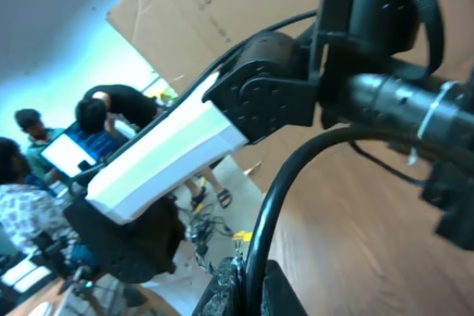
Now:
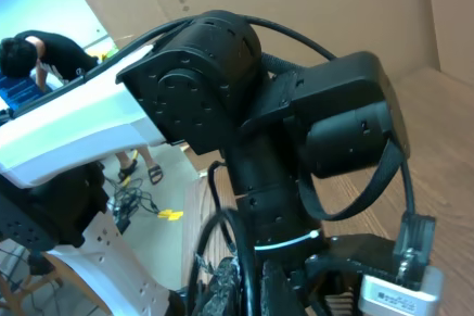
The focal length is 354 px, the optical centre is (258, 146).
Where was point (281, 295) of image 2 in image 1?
on the gripper
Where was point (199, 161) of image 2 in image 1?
[263, 181]
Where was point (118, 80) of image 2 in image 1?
moved
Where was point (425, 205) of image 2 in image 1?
out of view
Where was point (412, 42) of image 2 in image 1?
[463, 24]
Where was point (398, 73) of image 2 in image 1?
[454, 58]
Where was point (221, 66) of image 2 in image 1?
moved
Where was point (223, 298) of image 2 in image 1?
on the gripper
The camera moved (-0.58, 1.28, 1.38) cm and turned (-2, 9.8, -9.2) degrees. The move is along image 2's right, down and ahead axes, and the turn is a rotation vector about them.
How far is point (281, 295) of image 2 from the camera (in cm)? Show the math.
Match in image 1: it moves with the camera, so can't triangulate
Depth: about 7.1 cm
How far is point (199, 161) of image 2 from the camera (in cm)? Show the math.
Match in image 1: (263, 181)
Lens distortion: small
With the camera's turn undone = (263, 181) rotated by (2, -9.8, 9.2) degrees = (198, 164)
Parallax in y = 164 - 161 = 3 px, too small to triangulate
Depth: about 105.2 cm
